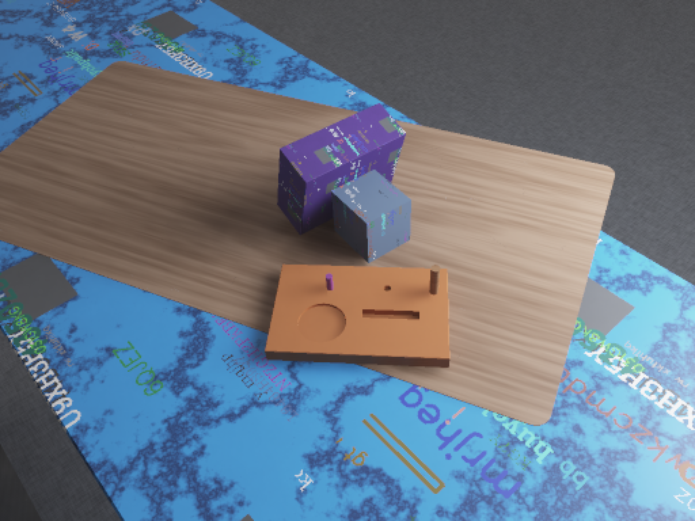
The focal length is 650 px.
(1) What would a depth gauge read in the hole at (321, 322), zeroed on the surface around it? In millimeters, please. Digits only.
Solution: 3
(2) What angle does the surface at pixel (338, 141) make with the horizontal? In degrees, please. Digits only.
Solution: 17
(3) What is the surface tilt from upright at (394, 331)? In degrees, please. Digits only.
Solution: 90
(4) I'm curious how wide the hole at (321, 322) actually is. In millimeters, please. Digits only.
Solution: 44
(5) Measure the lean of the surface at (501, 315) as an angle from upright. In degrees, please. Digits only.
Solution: 90
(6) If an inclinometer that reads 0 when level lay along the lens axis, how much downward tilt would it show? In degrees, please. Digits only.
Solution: 47
